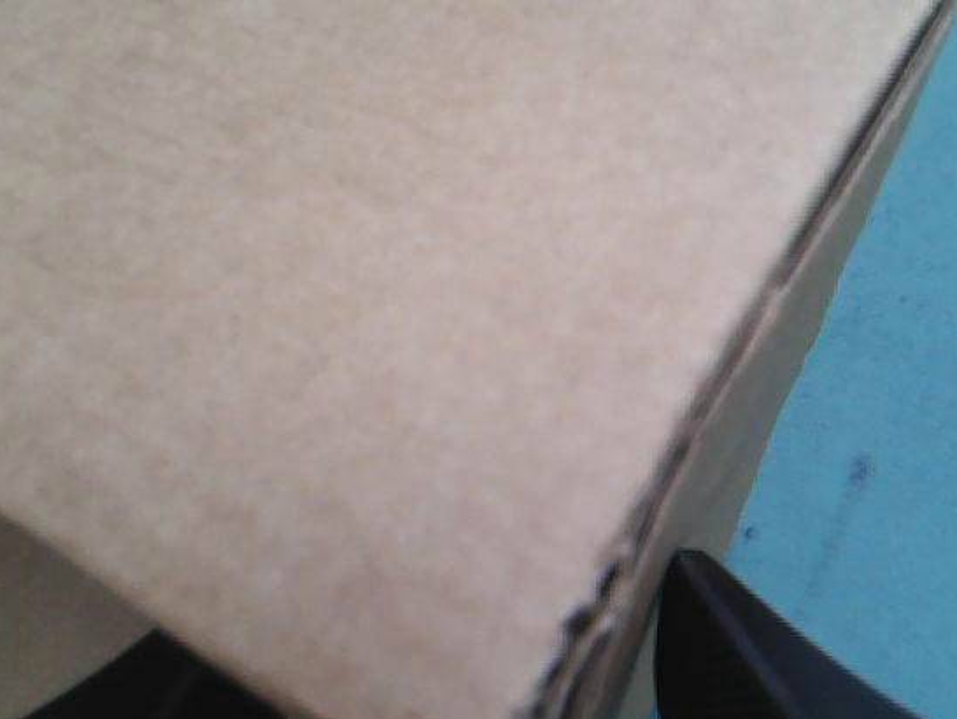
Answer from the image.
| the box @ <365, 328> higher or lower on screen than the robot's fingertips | Higher. |
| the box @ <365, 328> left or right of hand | Left. |
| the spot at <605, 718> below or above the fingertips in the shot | Below. |
